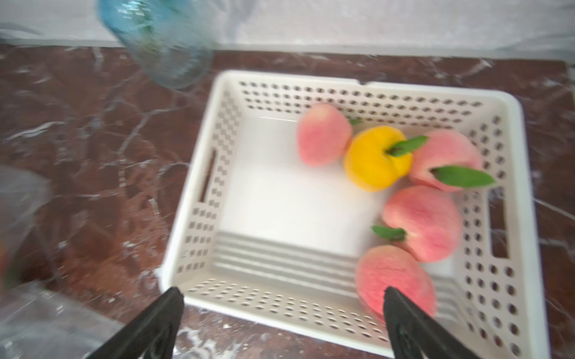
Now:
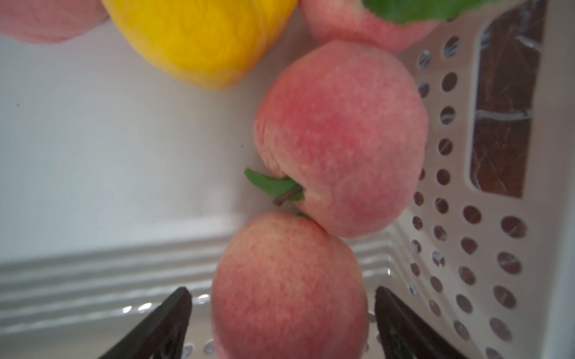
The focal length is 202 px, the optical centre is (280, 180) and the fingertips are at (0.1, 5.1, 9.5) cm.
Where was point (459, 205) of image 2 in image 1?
[486, 265]
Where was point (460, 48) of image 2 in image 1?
[478, 196]
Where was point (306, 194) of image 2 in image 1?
[408, 234]
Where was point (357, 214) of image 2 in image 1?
[431, 244]
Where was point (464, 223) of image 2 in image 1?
[490, 273]
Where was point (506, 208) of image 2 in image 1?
[505, 264]
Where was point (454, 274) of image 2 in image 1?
[489, 304]
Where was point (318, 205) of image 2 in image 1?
[413, 238]
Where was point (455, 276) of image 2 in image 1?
[489, 305]
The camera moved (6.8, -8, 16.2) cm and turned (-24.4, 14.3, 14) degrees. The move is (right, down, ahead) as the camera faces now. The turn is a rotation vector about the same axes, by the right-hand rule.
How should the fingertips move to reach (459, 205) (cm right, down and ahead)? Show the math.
In image 1: (486, 265)
Lens distortion: small, but non-square pixels can throw off triangulation
Depth by eye: about 10.3 cm
Right of the camera = (x - centre x) * depth / focal length = (459 - 280) * 10.3 / 202 = 9.1 cm
Down from the camera = (y - centre y) * depth / focal length = (205 - 180) * 10.3 / 202 = 1.3 cm
Offset = (right, down, depth) - fingertips = (9.1, 1.3, 10.3) - (0.1, 5.1, 9.5) = (9.0, -3.8, 0.8) cm
Between the fingers? no
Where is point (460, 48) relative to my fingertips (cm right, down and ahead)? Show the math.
In image 1: (478, 196)
Lens distortion: small
With the camera's turn undone = (478, 196) rotated by (24.4, -14.3, -14) degrees = (399, 73)
Disparity in x = 399 - 460 = -61 px
Pixels from centre = 399 - 280 = 119 px
Depth = (focal length * move right - pixels from centre * move ahead) / disparity = (202 * 6.8 - 119 * 16.2) / (-61) = (1373.6 - 1927.8) / (-61) = -554.2 / (-61) = 9.1 cm
Right of the camera: about 8.1 cm
Down from the camera: about -5.6 cm
Offset = (right, down, depth) - fingertips = (8.1, -5.6, 9.1) - (0.1, 5.1, 9.5) = (8.0, -10.7, -0.4) cm
Between the fingers? no
